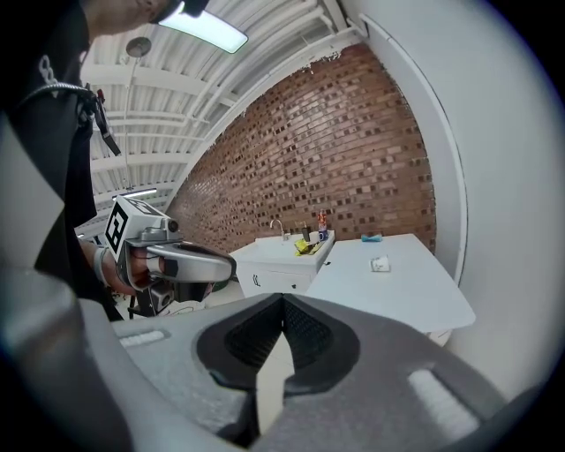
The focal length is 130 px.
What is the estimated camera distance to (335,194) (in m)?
1.086

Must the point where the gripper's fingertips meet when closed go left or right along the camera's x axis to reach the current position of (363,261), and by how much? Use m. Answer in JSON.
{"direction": "right", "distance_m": 0.442}

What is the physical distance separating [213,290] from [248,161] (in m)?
2.181

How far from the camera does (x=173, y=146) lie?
2.045m

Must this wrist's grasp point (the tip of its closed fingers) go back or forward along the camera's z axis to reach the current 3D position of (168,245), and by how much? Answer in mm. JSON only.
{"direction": "forward", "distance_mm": 36}

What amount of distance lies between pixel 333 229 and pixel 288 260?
0.539 metres

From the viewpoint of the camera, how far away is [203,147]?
2059mm

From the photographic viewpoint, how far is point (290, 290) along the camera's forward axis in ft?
3.238

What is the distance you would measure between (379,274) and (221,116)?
9.186ft

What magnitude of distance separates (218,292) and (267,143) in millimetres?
2395

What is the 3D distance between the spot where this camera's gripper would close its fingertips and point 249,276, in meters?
1.271

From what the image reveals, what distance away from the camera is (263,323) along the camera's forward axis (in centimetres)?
8.3

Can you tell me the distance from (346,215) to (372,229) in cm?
24.3

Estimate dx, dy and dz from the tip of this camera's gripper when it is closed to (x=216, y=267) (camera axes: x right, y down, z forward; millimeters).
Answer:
(-66, -8, 29)

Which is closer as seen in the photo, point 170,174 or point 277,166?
point 277,166

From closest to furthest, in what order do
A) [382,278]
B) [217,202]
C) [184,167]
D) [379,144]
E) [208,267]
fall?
[208,267] → [382,278] → [379,144] → [217,202] → [184,167]

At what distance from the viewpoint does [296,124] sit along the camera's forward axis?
1099 millimetres

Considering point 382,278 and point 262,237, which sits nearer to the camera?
point 382,278

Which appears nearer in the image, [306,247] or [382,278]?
[382,278]

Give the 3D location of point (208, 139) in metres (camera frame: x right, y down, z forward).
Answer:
(-1.247, -1.455, 1.847)

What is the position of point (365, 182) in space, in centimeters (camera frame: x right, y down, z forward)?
(64.6, -34.7, 92.3)

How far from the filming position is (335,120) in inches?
35.67

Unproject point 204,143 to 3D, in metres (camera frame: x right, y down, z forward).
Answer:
(-1.446, -1.528, 2.020)

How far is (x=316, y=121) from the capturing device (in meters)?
0.994

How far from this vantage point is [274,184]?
139.8 cm

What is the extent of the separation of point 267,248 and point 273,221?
34.1 centimetres

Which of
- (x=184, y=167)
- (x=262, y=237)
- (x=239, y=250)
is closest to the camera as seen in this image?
(x=239, y=250)
